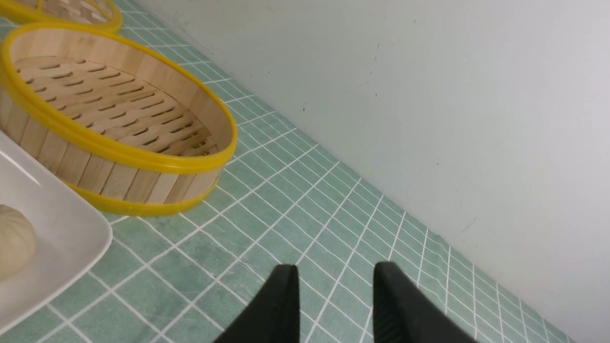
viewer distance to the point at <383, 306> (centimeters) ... 10.1
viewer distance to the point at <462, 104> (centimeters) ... 68.9
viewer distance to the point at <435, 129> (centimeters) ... 71.5
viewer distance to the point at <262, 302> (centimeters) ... 9.3
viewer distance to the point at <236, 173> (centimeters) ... 55.7
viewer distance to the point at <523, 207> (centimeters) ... 69.9
